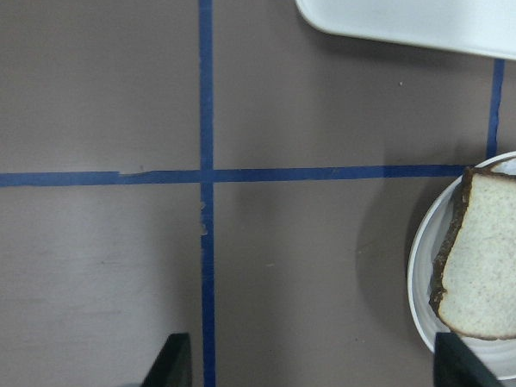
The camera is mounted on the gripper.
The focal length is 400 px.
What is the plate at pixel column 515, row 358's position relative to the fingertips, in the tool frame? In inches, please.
right 7.8 inches, then down 4.0 inches, then forward 7.1 inches

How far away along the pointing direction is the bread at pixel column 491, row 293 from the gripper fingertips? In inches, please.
6.2 inches

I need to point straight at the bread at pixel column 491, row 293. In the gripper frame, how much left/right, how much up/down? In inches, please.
right 6.3 inches, then down 1.4 inches

